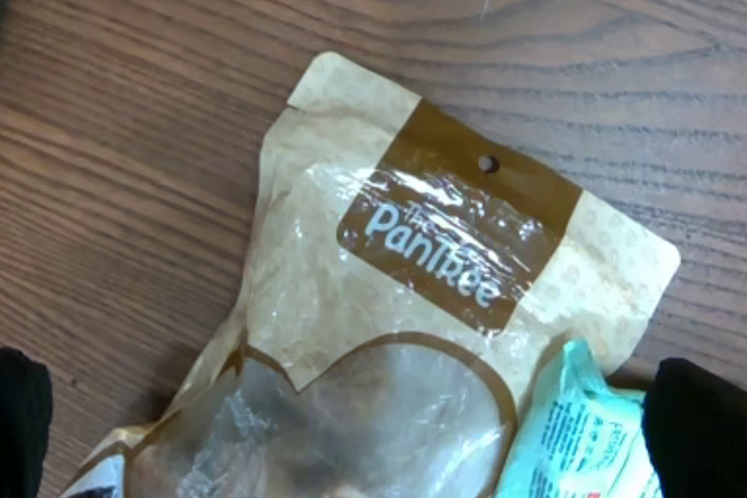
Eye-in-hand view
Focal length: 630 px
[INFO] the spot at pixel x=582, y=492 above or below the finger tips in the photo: Below
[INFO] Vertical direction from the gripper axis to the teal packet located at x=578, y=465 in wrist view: Down
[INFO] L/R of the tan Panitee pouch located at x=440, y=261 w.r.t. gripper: Right
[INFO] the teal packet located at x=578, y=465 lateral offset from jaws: 8 centimetres to the right
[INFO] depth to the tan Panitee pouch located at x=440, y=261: 22 centimetres
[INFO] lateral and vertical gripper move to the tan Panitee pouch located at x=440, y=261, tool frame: 4 centimetres to the right; 6 centimetres down
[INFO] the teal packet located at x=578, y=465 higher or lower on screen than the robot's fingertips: Lower
